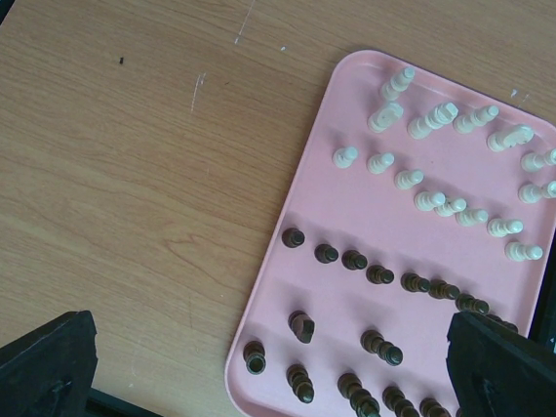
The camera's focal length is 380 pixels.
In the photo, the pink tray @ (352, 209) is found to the right of the gripper.
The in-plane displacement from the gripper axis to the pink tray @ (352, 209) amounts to 2.6 inches right and 2.7 inches down.
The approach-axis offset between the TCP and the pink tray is 8.2 inches.
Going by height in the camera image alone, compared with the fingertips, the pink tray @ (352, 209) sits higher.
